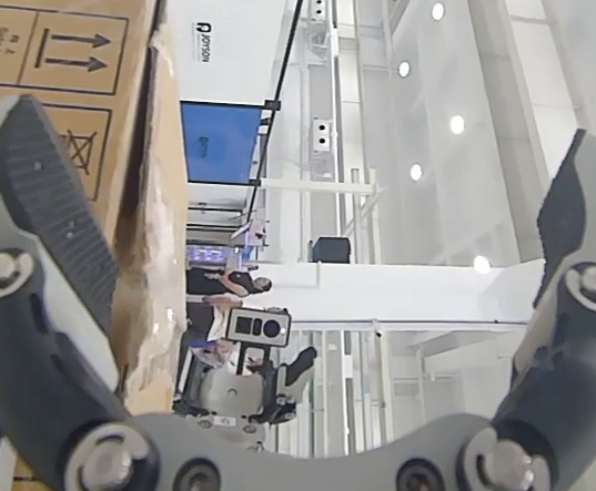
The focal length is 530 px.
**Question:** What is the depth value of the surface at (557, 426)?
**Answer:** 0.07 meters.

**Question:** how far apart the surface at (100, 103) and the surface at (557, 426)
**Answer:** 0.16 meters.

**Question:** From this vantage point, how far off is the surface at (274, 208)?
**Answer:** 6.96 meters.

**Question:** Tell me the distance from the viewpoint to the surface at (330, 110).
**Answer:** 7.21 meters.

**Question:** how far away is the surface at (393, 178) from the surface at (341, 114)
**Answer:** 1.14 meters.

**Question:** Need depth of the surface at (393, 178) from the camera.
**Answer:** 7.28 meters.

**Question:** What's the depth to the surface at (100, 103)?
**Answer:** 0.17 meters.

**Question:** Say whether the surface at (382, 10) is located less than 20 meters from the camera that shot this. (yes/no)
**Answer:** Yes.

